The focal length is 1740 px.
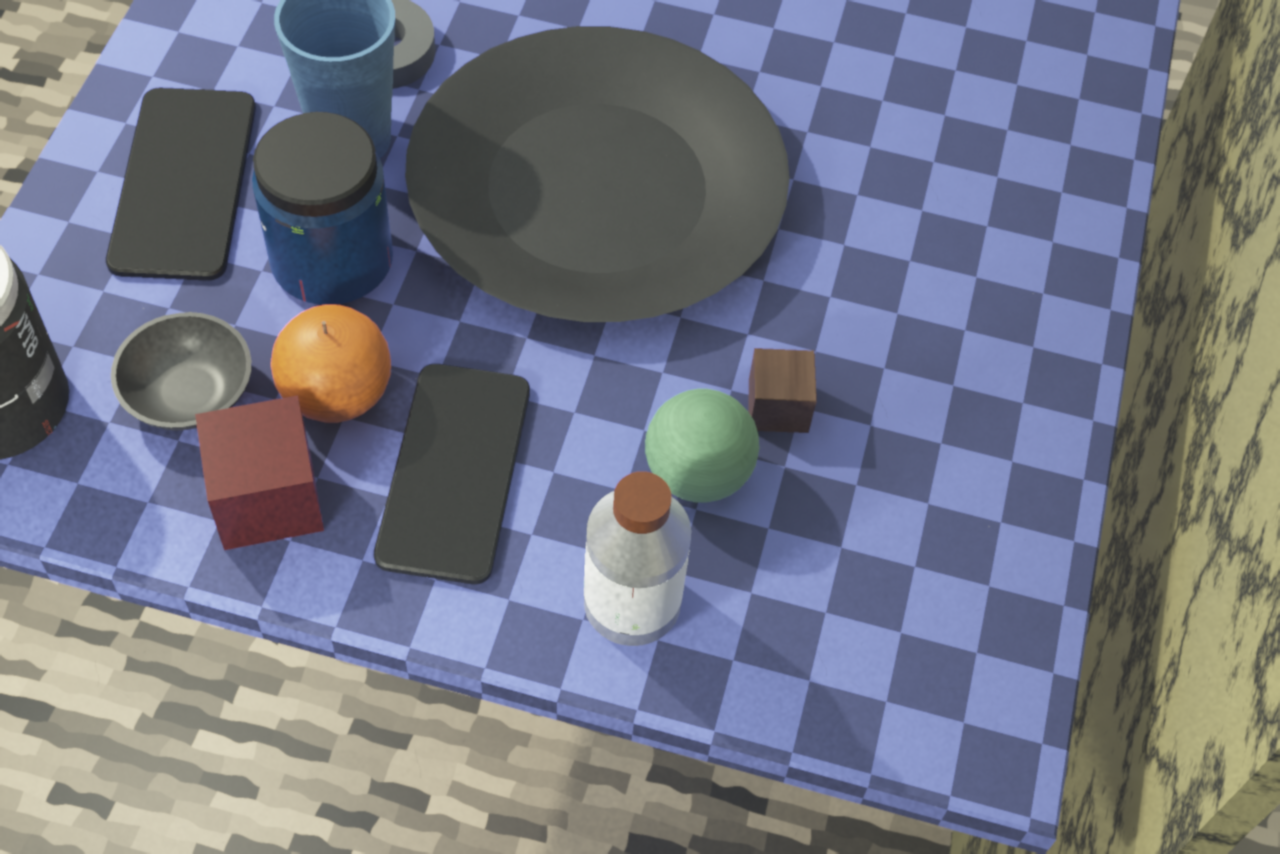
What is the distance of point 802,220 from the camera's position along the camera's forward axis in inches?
45.32

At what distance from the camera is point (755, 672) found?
978 mm

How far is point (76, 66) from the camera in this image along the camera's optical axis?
2230 mm

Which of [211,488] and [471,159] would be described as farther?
[471,159]

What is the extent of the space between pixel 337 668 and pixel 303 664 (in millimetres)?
36

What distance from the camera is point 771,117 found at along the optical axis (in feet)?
3.823

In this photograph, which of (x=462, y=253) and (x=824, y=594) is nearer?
(x=824, y=594)

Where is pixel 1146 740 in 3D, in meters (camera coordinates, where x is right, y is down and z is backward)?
(0.296, 0.183, -1.013)

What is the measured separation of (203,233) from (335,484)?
0.670 feet

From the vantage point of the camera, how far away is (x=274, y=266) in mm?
1081

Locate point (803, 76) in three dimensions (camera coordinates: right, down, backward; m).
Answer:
(0.115, -0.246, -1.220)

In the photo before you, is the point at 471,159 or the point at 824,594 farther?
the point at 471,159

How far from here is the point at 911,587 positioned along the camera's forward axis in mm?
1011

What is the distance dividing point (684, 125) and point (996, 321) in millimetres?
251

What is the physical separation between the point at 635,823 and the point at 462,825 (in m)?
0.172

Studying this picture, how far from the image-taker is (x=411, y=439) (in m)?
1.038

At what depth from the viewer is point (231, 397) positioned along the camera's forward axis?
104.5 centimetres
